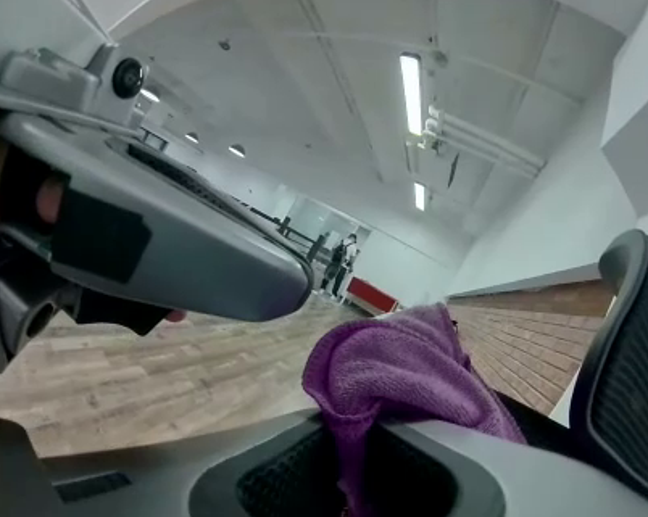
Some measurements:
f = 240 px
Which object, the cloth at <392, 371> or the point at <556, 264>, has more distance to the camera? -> the point at <556, 264>
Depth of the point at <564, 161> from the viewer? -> 1.20 metres
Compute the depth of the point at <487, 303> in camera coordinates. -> 1.99 metres
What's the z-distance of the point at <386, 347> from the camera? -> 0.10 metres
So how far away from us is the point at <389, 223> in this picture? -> 4.64 metres
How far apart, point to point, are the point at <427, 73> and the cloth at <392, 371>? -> 3.12 metres
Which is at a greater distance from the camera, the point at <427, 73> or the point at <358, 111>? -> the point at <358, 111>
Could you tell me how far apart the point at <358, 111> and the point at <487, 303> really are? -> 3.34 metres
